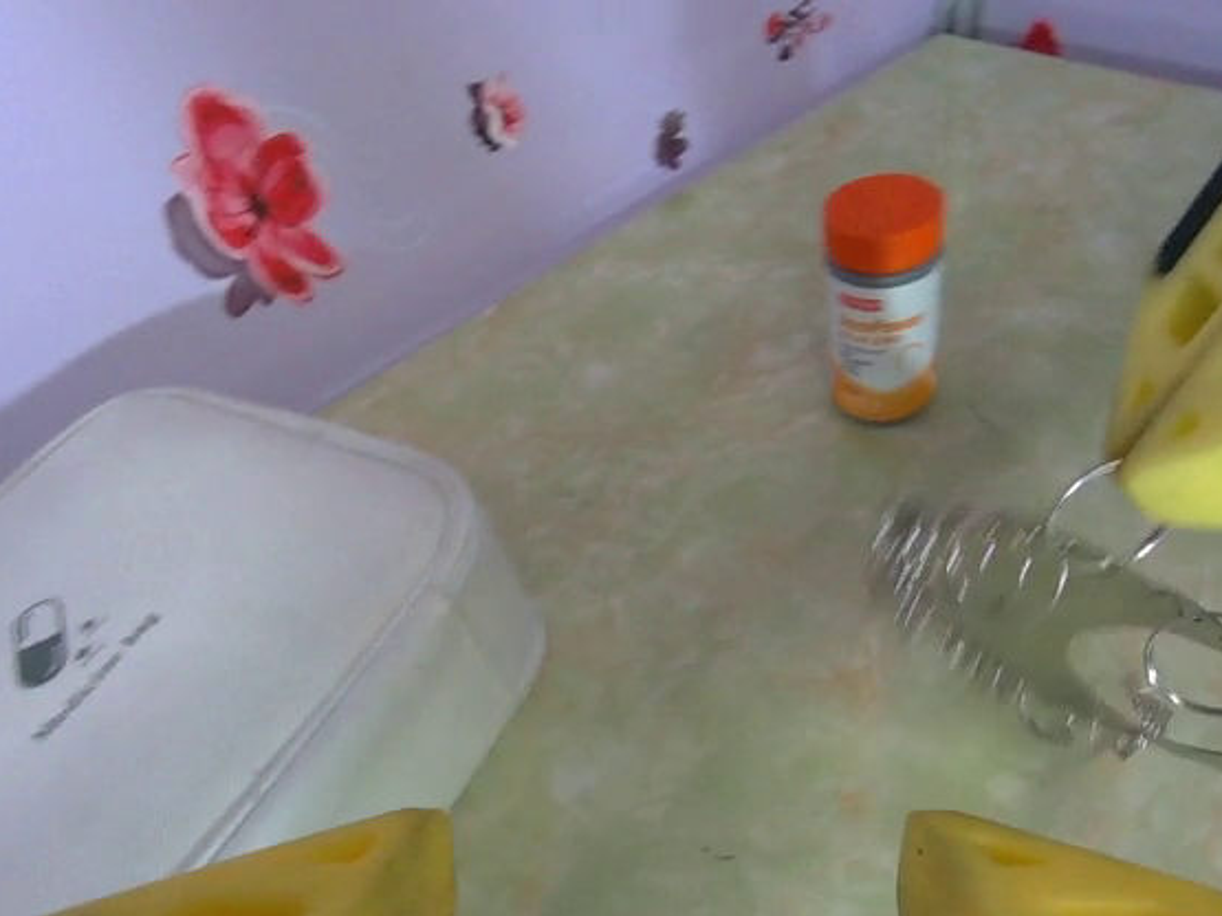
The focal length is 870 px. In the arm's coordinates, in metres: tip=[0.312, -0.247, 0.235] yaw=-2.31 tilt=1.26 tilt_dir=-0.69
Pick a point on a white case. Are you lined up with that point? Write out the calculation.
White case: at (252, 628)
Going straight down, the gripper lands: below the picture
Gap right in the picture ≈ -0.169 m
Gap up in the picture ≈ 0.131 m
Picture right, in the arm's axes = (cos(yaw), sin(yaw)) = (cos(-2.31), sin(-2.31)) = (-0.674, -0.739)
Picture up, in the arm's axes = (-sin(yaw), cos(yaw)) = (0.739, -0.674)
Move = gap right × picture right + gap up × picture up = -0.169 × (-0.674, -0.739) + 0.131 × (0.739, -0.674) = (0.211, 0.037) m
New position = tip + move = (0.312, -0.247) + (0.211, 0.037) = (0.523, -0.210) m
Length of the move = √(0.211² + 0.037²) = 0.214 m
Lined up (within 0.02 m)? 0.214 ≥ 0.02, so no
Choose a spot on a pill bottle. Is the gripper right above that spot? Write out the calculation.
Pill bottle: at (881, 221)
Going straight down, the gripper lands: below the picture
Gap right in the picture ≈ 0.070 m
Gap up in the picture ≈ 0.300 m
Picture right, in the arm's axes = (cos(yaw), sin(yaw)) = (cos(-2.31), sin(-2.31)) = (-0.674, -0.739)
Picture up, in the arm's axes = (-sin(yaw), cos(yaw)) = (0.739, -0.674)
Move = gap right × picture right + gap up × picture up = 0.070 × (-0.674, -0.739) + 0.300 × (0.739, -0.674) = (0.175, -0.254) m
New position = tip + move = (0.312, -0.247) + (0.175, -0.254) = (0.487, -0.501) m
Length of the move = √(0.175² + (-0.254)²) = 0.308 m
Lined up (within 0.02 m)? 0.308 ≥ 0.02, so no
